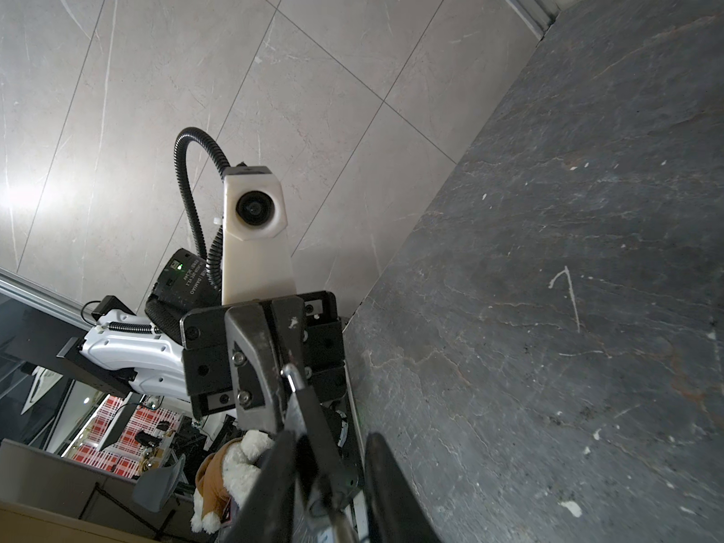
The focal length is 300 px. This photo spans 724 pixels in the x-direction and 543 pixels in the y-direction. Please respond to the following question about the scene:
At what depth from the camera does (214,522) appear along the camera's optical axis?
0.627 metres

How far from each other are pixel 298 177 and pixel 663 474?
0.633 m

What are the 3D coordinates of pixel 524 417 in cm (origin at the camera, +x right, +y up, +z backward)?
(14.3, -12.2, -28.8)

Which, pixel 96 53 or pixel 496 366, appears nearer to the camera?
pixel 496 366

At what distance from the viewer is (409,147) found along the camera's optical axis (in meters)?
0.679

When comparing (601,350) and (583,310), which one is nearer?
(601,350)

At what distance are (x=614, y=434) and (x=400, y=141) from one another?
58.3cm

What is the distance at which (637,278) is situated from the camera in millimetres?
272

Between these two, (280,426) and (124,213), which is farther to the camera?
(124,213)

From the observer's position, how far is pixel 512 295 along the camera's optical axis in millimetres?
364

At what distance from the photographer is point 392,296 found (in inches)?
23.15

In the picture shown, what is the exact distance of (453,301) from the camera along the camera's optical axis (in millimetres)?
442

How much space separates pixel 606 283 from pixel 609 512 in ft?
0.536

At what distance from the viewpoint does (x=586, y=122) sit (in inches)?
15.71

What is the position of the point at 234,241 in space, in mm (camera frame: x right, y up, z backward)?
(-76, 16, -173)

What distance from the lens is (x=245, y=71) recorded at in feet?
1.868

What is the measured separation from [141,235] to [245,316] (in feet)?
2.090
